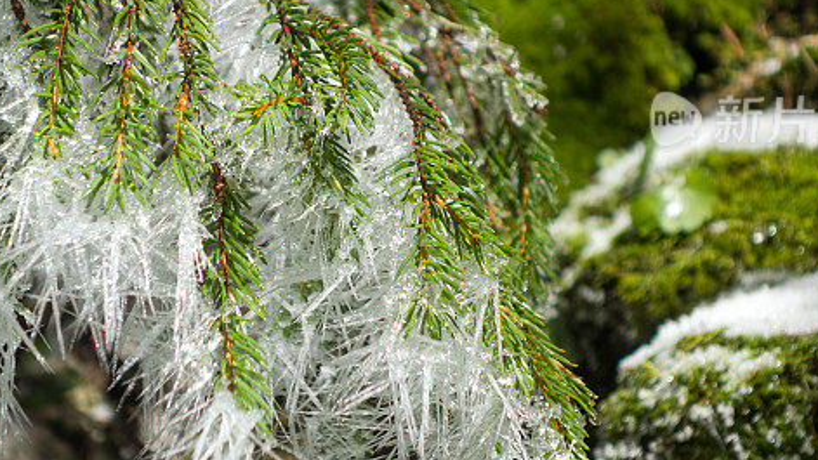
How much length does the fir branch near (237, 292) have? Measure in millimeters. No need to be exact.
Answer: 85 millimeters
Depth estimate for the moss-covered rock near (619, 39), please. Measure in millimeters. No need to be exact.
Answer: 780 millimeters
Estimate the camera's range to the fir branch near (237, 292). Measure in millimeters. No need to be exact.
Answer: 315 millimeters
